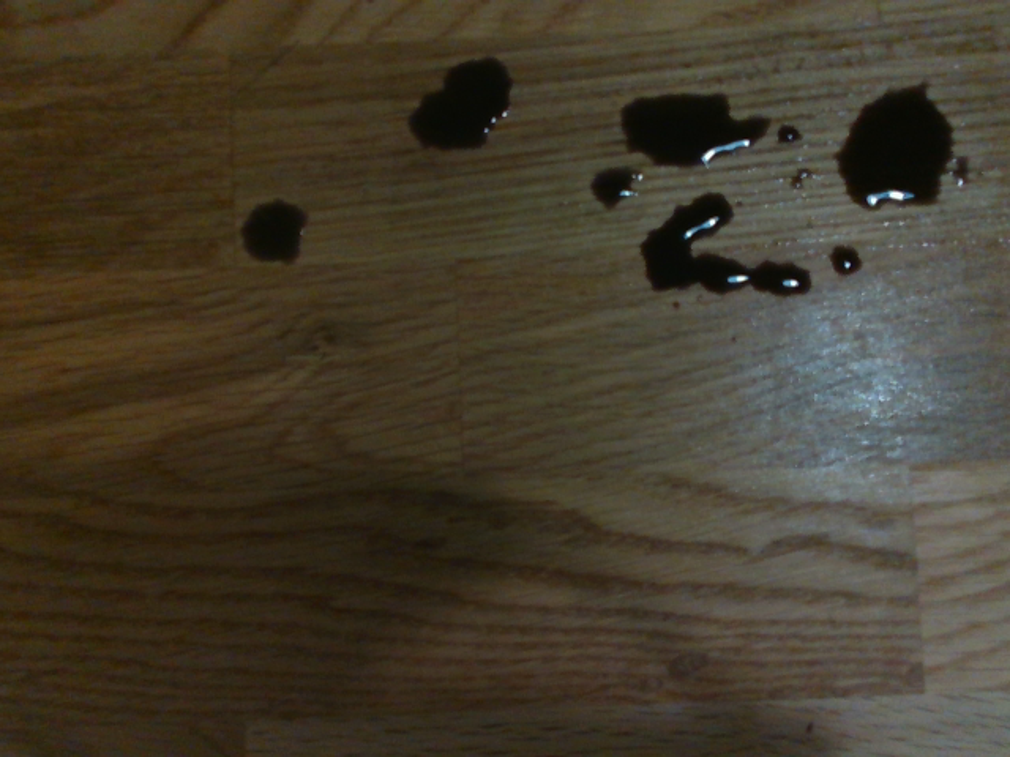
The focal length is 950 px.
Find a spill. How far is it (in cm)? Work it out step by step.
Position in the image: (453, 117)
Endpoints: (427, 146), (506, 68)
Size in the image = sqrt((506 - 427)^2 + (146 - 68)^2) = 111 px
Physical size ≈ 2.7 cm
Depth = focal length * physical size / size in the image = 950 * 2.7 / 111 = 23.1 cm
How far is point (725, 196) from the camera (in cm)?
23.1
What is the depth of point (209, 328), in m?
0.229
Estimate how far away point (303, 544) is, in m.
0.227
